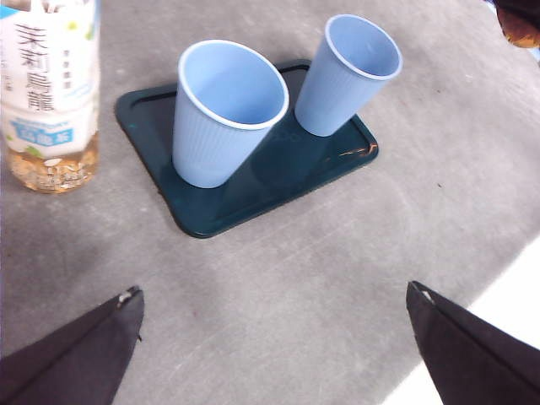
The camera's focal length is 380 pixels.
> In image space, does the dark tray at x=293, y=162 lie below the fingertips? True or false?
False
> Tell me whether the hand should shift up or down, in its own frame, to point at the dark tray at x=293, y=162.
Down
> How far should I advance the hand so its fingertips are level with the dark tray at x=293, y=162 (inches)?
11.7 in
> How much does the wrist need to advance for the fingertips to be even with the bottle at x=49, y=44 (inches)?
3.9 in
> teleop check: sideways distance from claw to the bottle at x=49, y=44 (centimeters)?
Left 11.2 cm
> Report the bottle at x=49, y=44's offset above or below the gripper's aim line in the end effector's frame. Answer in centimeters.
Up 7.8 cm
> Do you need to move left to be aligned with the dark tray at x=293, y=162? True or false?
False
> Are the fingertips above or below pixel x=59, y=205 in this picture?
Below
